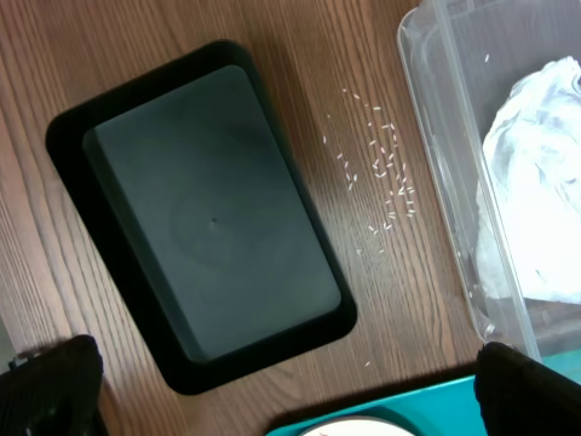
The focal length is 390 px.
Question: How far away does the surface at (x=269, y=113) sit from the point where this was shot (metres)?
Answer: ~0.354 metres

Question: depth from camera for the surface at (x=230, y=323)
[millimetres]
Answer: ~389 millimetres

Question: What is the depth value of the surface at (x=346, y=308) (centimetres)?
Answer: ~38.0 centimetres

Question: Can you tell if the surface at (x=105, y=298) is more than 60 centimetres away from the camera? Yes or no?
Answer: No

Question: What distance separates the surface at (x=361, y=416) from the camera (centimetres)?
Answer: ~38.3 centimetres

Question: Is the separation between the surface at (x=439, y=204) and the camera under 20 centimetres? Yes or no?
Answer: No

